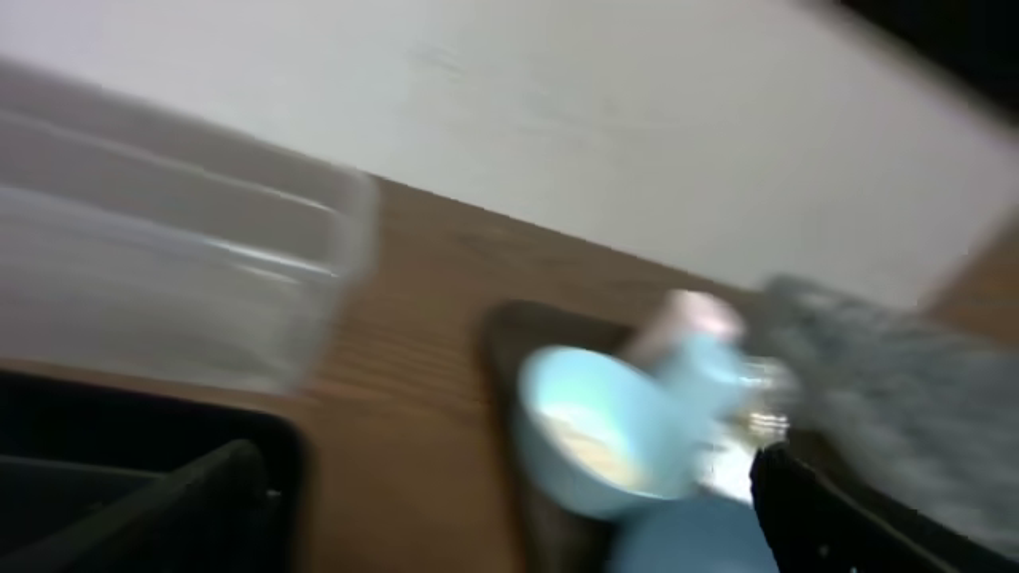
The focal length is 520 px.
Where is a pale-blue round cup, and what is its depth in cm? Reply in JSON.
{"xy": [575, 379], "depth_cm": 38.1}
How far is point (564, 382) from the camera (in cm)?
38.0
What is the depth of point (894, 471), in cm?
42.3
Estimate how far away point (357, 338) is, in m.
0.361
